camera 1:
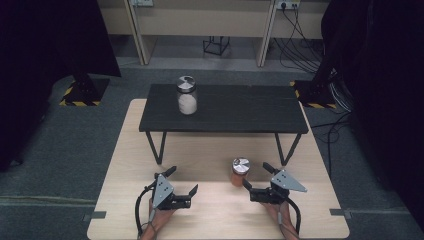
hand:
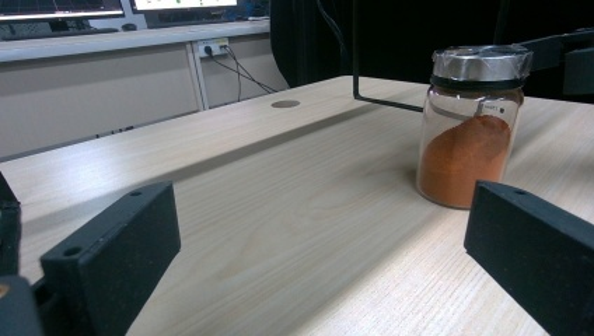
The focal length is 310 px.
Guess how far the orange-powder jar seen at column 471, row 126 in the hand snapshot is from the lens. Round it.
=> 0.2 meters
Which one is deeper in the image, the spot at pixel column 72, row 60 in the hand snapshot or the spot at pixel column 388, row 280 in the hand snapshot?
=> the spot at pixel column 72, row 60 in the hand snapshot
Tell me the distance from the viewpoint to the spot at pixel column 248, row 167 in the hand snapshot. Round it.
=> 0.3 meters
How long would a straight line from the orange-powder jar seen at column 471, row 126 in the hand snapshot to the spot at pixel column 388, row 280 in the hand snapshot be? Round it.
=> 0.1 meters
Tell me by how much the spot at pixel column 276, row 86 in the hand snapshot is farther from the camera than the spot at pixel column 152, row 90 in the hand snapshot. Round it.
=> 0.5 meters
